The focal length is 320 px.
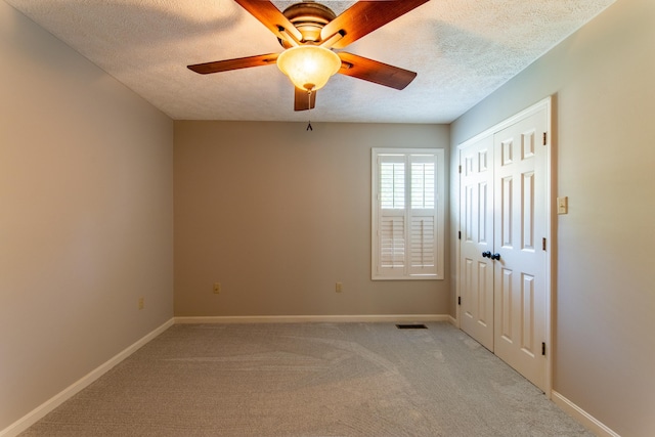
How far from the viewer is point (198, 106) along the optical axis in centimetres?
339

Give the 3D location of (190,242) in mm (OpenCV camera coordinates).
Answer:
(-1660, 286, 3844)

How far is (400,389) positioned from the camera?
7.71 ft

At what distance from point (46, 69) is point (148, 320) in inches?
93.6

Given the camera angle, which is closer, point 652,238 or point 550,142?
point 652,238

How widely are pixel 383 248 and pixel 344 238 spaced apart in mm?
497

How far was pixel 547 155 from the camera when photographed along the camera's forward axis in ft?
7.39

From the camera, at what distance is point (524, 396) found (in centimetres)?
226

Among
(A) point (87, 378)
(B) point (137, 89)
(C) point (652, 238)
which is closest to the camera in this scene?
(C) point (652, 238)

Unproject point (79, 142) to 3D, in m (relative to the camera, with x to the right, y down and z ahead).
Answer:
(-1.84, -0.56, 2.35)

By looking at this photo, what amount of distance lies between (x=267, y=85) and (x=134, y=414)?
2.69 m

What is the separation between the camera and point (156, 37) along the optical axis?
2.12 meters

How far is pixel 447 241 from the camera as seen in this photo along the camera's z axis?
3957 millimetres

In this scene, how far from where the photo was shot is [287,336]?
338 centimetres

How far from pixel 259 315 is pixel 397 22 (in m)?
3.31

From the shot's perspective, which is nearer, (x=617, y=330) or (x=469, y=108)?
(x=617, y=330)

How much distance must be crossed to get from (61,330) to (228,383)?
47.5 inches

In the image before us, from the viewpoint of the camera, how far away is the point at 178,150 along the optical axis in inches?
151

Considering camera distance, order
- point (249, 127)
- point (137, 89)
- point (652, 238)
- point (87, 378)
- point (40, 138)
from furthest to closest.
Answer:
point (249, 127)
point (137, 89)
point (87, 378)
point (40, 138)
point (652, 238)

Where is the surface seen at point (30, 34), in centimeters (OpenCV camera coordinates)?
(-184, -114, 196)

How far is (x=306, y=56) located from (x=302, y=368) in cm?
234

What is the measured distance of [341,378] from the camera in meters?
2.51
